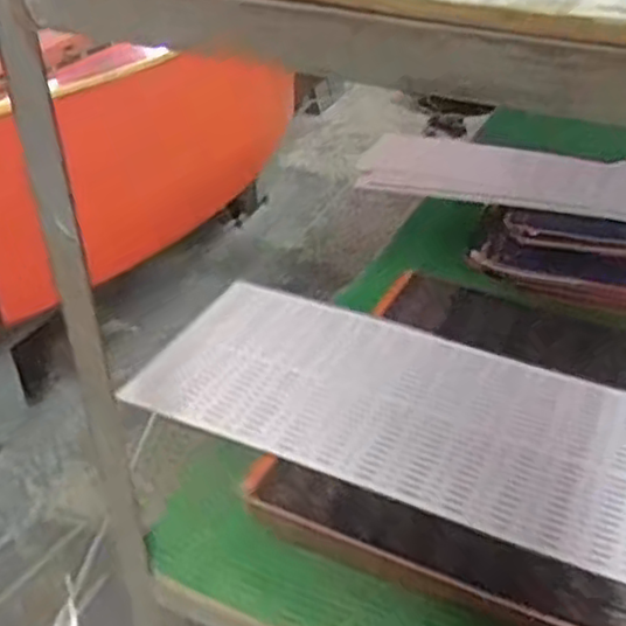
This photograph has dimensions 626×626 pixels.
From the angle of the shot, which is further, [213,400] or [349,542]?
[213,400]

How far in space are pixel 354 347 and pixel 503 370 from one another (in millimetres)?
200

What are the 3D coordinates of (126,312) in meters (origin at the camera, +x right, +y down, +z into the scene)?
(-0.581, -0.004, 2.511)

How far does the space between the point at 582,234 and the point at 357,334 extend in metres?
0.43

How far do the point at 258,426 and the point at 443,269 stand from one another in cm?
42.9

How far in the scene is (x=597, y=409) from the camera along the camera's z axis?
971 mm

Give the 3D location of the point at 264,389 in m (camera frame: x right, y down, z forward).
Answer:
(-0.062, 0.098, 1.033)

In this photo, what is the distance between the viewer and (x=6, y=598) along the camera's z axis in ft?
5.77

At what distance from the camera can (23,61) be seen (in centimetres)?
52.6

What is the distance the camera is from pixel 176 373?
1038mm

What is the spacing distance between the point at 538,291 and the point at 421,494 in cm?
41.9

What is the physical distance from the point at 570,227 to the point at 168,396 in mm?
684

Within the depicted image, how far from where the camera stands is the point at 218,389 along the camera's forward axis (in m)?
1.03

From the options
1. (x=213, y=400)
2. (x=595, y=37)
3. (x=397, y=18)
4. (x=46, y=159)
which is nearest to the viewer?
(x=595, y=37)

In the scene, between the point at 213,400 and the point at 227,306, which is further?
the point at 227,306

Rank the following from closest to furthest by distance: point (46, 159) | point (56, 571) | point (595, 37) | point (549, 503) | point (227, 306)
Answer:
point (595, 37), point (46, 159), point (549, 503), point (227, 306), point (56, 571)

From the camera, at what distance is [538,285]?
118.7cm

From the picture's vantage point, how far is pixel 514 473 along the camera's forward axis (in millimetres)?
917

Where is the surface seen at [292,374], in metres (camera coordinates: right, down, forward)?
(-0.026, 0.080, 1.051)

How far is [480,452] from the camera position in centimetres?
93.3

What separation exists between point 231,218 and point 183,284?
53.0cm

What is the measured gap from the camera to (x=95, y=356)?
674 millimetres

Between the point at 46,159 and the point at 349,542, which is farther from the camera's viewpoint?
the point at 349,542
